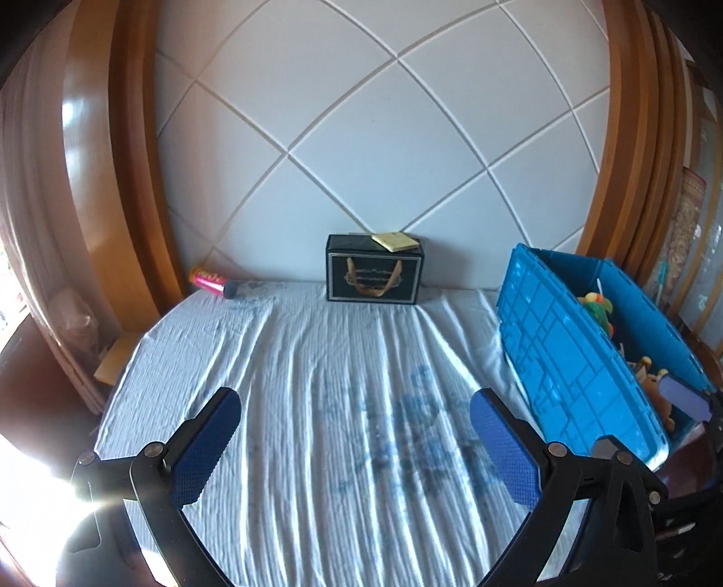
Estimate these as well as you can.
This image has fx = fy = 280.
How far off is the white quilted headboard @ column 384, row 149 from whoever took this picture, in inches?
Roughly 27.5 in.

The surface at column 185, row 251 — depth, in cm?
About 89.7 cm.

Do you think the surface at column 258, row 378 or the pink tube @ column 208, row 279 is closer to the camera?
Should be the surface at column 258, row 378.

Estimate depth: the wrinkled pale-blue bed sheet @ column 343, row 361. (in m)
It's roughly 0.684 m from the lens.

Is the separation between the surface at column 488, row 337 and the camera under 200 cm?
yes

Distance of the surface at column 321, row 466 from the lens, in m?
Roughly 0.472 m from the viewpoint.

